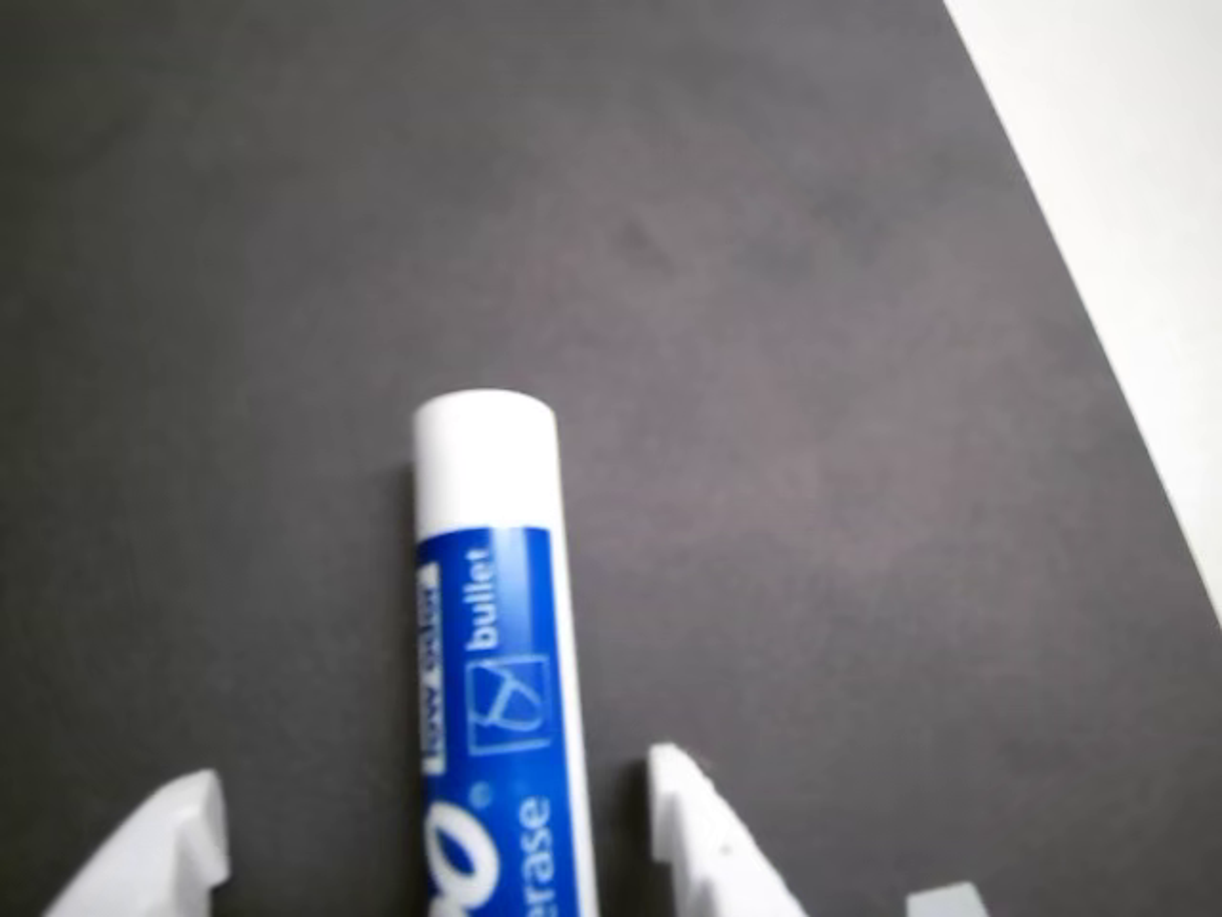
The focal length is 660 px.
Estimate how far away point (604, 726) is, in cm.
7.9
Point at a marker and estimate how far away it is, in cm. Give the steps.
Location: (503, 749)
Opposite edges: (419, 662), (573, 650)
Size in the image = √((573 - 419)² + (662 - 650)²) = 154 px
Actual size ≈ 1.6 cm
Depth = focal length · actual size / size in the image = 660 · 1.6 / 154 = 6.9 cm
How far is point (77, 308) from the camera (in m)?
0.085
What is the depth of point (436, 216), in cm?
9.4
